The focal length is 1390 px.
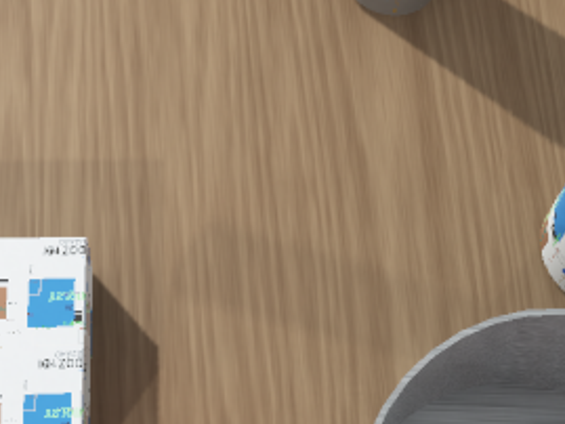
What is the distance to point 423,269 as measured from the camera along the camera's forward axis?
0.79m

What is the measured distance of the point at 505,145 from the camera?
817 millimetres

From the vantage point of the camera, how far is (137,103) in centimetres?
81.2

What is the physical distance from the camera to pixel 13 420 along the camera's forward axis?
68.4 cm

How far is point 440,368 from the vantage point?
0.68 metres
